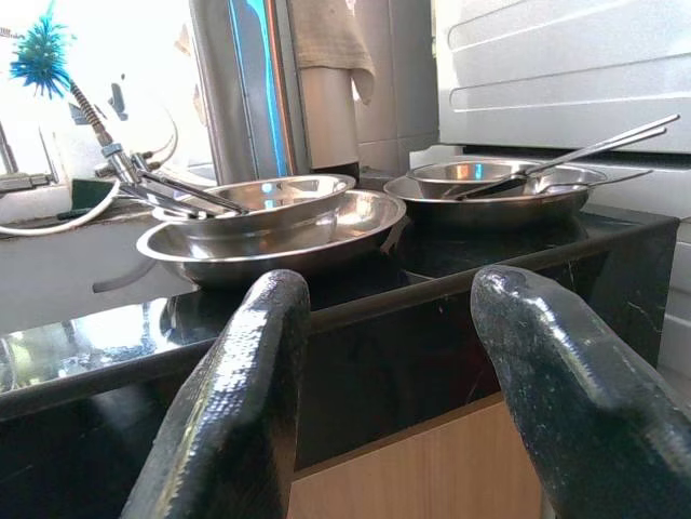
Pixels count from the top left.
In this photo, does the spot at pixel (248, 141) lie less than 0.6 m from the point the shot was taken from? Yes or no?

Yes

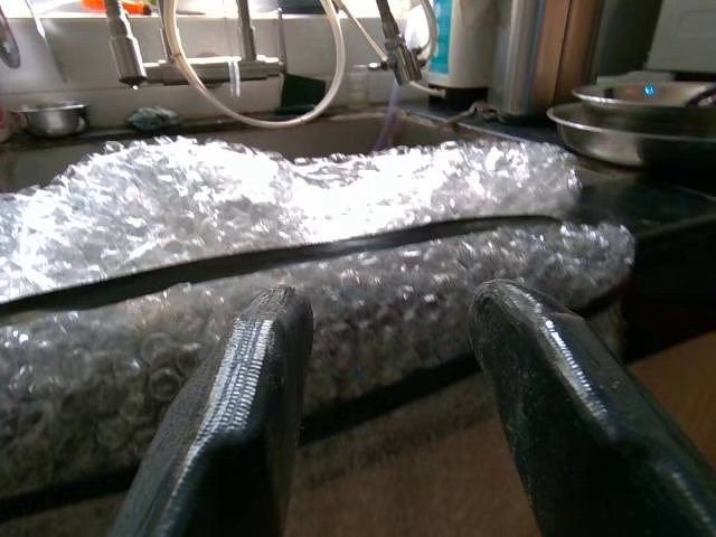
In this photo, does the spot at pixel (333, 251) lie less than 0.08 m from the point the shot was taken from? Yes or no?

No

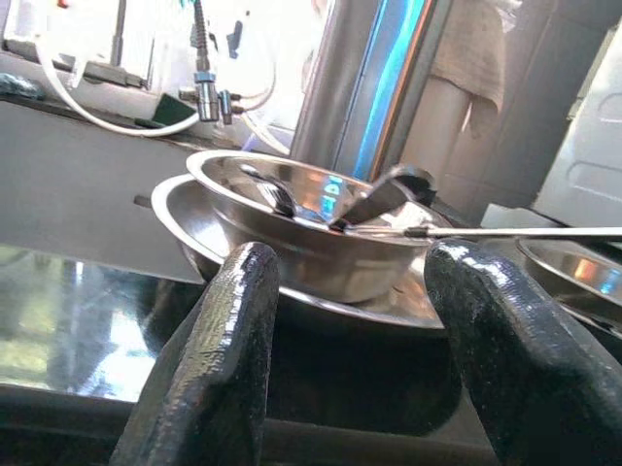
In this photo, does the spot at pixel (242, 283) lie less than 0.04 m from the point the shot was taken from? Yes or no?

No

